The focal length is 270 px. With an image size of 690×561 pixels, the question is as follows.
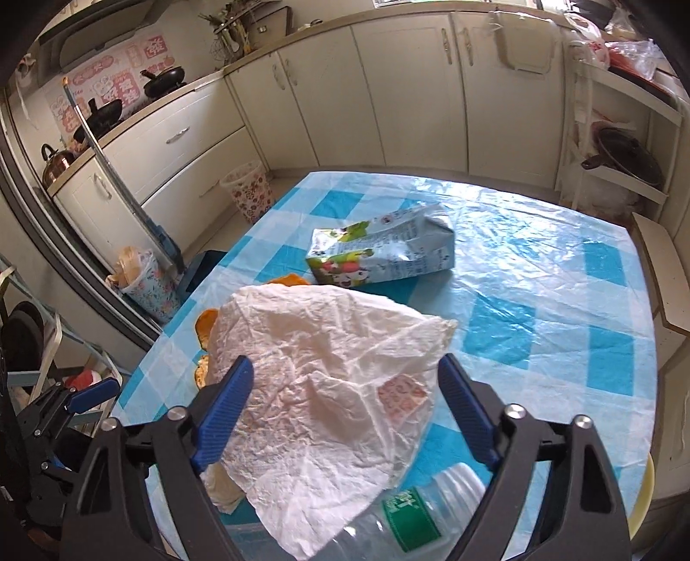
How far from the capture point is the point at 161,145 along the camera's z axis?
0.823m

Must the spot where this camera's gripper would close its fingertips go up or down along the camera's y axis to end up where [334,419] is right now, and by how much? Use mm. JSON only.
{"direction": "down", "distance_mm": 31}

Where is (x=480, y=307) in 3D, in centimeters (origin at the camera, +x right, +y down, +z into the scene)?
(10.8, 1.4, 19.3)

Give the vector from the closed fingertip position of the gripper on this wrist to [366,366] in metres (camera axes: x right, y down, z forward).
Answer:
(0.010, 0.003, 0.002)

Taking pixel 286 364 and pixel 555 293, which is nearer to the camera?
pixel 286 364

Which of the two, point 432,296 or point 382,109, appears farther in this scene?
point 382,109

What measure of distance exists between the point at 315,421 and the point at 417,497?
6.8 centimetres

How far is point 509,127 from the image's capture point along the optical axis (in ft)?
2.159

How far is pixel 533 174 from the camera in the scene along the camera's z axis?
74.0cm

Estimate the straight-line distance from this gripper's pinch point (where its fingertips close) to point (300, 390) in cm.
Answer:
3.2

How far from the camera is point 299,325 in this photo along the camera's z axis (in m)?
0.146

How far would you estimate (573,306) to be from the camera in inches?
6.42

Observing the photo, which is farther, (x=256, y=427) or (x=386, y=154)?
(x=386, y=154)

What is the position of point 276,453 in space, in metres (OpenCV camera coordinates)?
(-0.038, 0.091, 0.123)

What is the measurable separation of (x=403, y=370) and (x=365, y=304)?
43mm

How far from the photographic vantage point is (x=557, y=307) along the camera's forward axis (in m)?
0.169

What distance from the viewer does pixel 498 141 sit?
725 mm

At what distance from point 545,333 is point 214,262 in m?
1.139

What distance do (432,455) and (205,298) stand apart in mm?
278

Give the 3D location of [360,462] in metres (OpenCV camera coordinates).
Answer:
(0.007, 0.084, 0.110)

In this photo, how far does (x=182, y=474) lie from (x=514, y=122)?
1.048 meters

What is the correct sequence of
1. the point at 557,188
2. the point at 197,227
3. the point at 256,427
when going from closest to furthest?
1. the point at 256,427
2. the point at 557,188
3. the point at 197,227

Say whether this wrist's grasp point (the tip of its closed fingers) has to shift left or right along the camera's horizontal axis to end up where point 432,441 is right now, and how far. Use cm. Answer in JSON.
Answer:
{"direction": "right", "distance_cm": 5.4}

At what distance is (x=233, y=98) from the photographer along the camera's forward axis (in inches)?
40.67

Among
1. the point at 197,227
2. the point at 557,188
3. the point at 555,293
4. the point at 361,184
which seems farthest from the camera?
the point at 197,227

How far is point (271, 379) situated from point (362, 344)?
0.054 m

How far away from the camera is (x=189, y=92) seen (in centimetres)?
81.4
